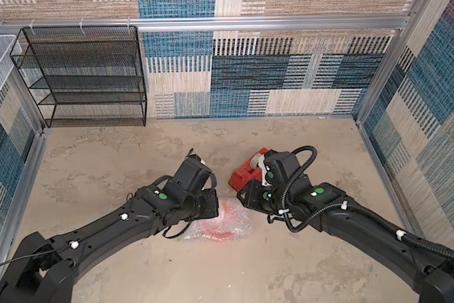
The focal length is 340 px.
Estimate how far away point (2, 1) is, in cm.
91.2
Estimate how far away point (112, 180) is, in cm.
107.4
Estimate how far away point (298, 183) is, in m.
0.656
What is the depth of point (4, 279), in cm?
46.9
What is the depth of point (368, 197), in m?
1.029
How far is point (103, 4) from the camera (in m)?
0.925
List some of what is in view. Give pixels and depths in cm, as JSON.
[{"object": "black wire mesh shelf", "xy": [81, 76], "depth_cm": 111.8}]
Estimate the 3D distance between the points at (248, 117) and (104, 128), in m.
0.533
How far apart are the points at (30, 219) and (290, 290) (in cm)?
76.5
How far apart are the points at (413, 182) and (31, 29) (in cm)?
118.3
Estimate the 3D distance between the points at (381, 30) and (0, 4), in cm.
109.8
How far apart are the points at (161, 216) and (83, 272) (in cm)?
15.7
